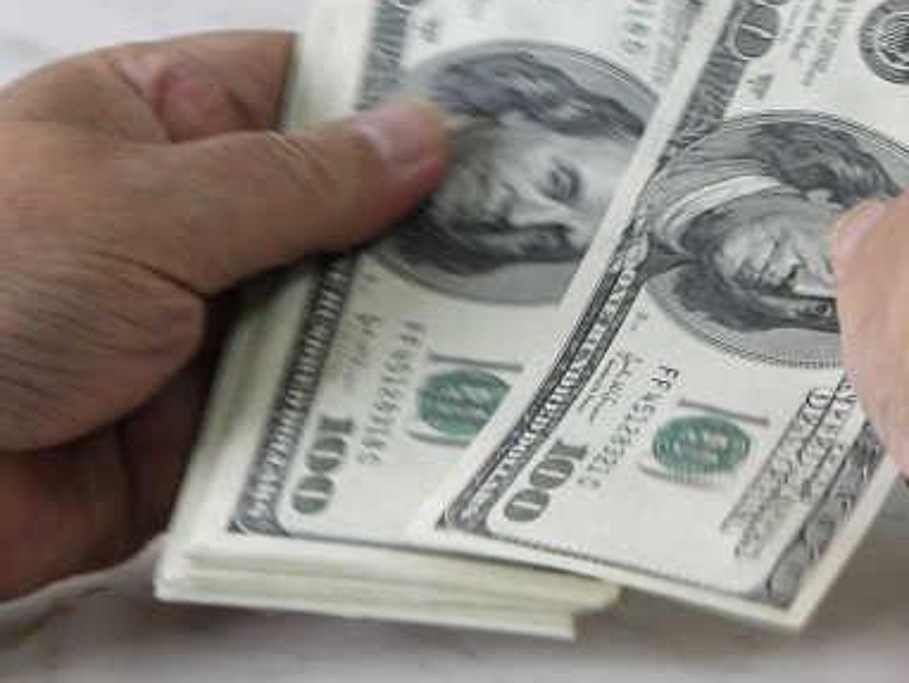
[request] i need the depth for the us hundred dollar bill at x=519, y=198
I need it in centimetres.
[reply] Approximately 58.0 centimetres.
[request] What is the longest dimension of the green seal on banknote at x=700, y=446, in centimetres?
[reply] Approximately 1.7 centimetres.
